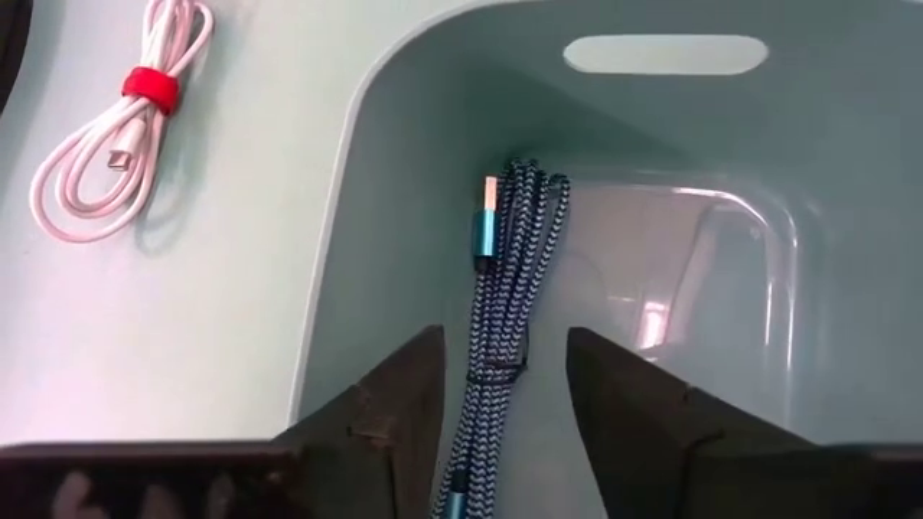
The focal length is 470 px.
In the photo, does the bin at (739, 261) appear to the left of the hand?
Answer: No
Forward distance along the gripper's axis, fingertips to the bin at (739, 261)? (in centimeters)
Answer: 5.9
